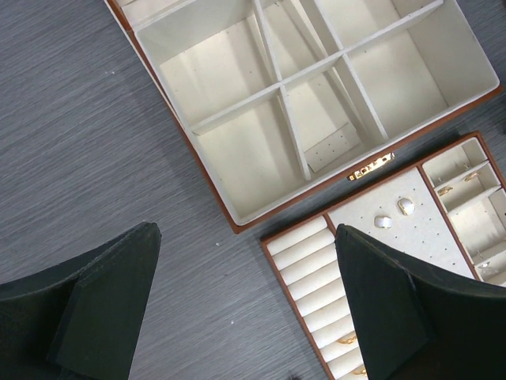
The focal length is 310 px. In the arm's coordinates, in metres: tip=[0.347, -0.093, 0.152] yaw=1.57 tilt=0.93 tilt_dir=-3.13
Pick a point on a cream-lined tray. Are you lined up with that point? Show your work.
Cream-lined tray: pixel (454, 231)
Going straight down, the gripper lands at: (249, 222)
Offset right in the picture: about 0.176 m
Offset up in the picture: about -0.010 m
Picture right, in the arm's axes = (cos(yaw), sin(yaw)) = (cos(1.57), sin(1.57)) = (0.001, 1.000)
Picture up, in the arm's axes = (-sin(yaw), cos(yaw)) = (-1.000, 0.001)
Move = offset right * picture right + offset up * picture up = 0.176 * (0.001, 1.000) + (-0.010) * (-1.000, 0.001) = (0.010, 0.176) m
New position = tip + move = (0.347, -0.093) + (0.010, 0.176) = (0.357, 0.083) m
Length of the move = sqrt(0.010^2 + 0.176^2) = 0.176 m
Lined up (within 0.02 m)? 0.176 >= 0.02, so no
